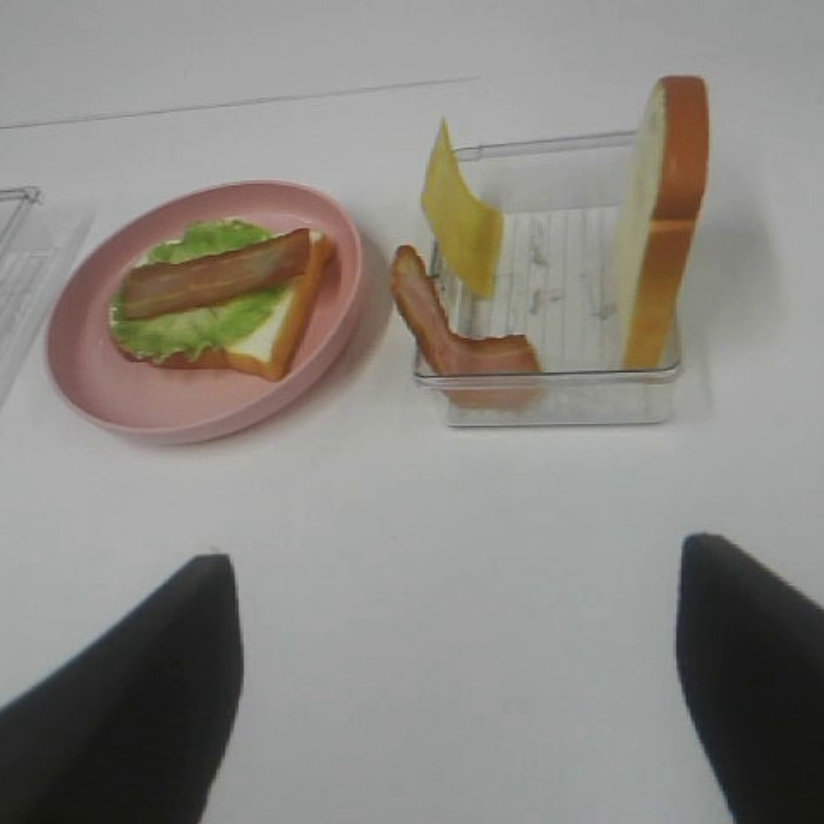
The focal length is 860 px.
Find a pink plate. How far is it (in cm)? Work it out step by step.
Pixel: (145, 402)
Edges: (59, 389), (360, 238)
Size in the image = √((360 − 59)² + (389 − 238)²) = 337 px
Physical size ≈ 19.9 cm
Distance = focal length × physical size ÷ size in the image = 860 × 19.9 ÷ 337 = 50.8 cm
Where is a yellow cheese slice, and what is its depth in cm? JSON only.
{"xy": [466, 224], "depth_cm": 52.2}
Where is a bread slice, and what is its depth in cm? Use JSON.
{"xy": [668, 181], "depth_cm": 37.2}
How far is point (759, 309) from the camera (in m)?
0.475
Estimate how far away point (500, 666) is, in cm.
38.0
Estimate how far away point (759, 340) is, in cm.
46.2
